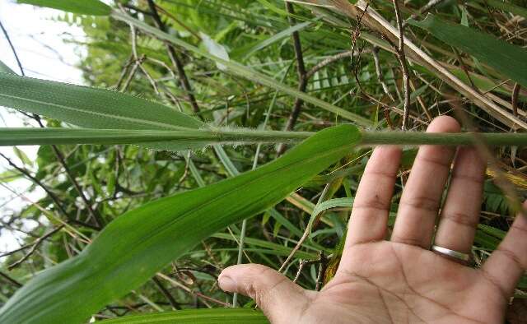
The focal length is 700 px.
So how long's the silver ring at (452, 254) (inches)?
about 0.8 in
